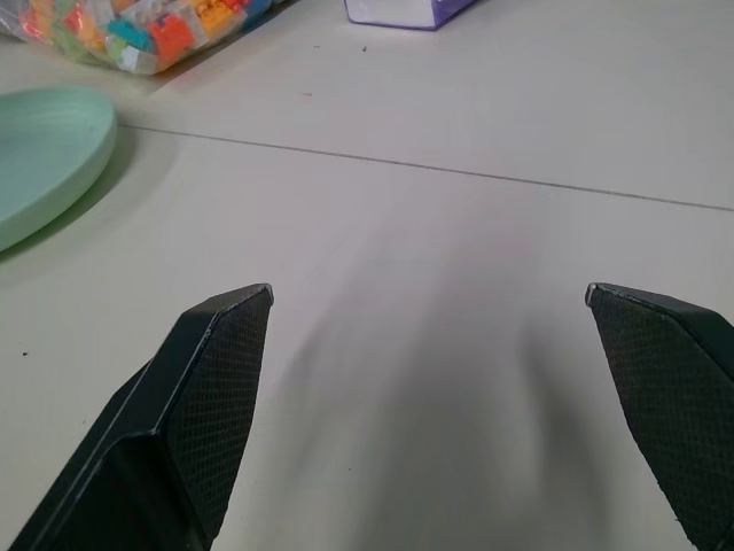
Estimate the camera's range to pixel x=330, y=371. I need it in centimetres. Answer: 16.0 centimetres
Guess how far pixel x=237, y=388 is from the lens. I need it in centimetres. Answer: 8.1 centimetres
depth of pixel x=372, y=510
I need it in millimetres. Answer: 126 millimetres
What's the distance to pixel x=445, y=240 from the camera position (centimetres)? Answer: 19.8 centimetres
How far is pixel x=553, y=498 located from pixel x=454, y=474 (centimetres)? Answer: 2.7 centimetres
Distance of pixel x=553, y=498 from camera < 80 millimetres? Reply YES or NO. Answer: NO
